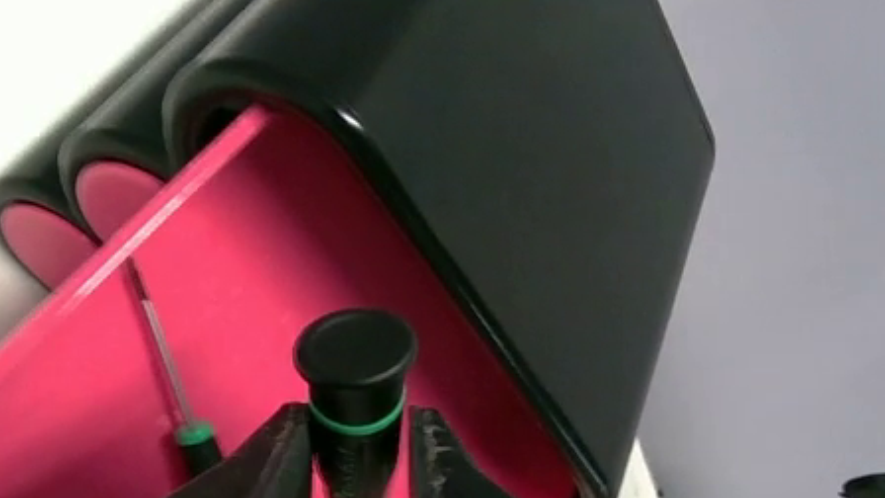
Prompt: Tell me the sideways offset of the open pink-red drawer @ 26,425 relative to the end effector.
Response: Something like 7.8 cm left.

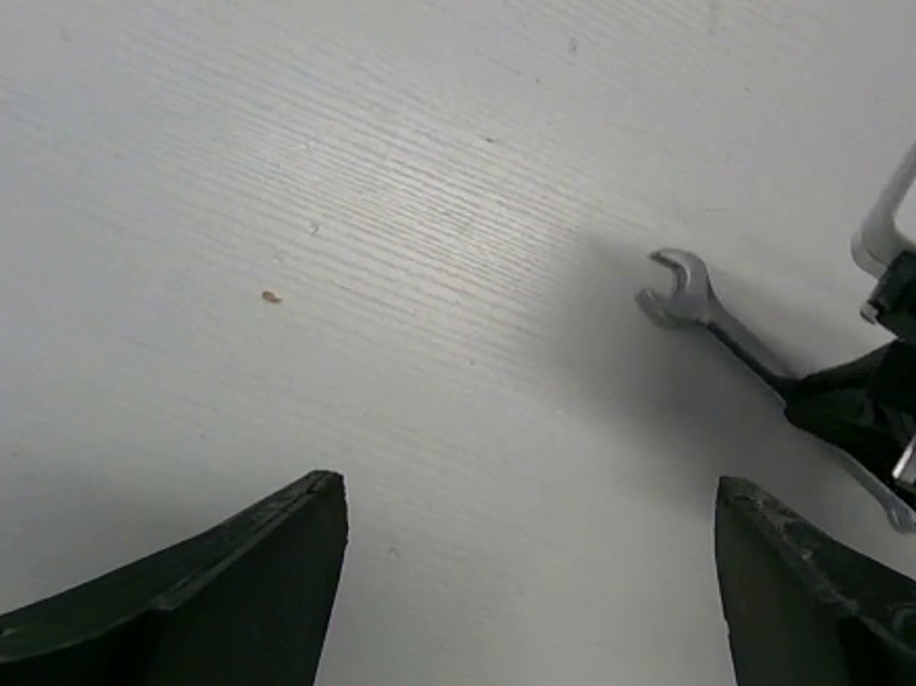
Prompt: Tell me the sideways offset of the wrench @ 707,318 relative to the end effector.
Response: Something like 6.8 cm right.

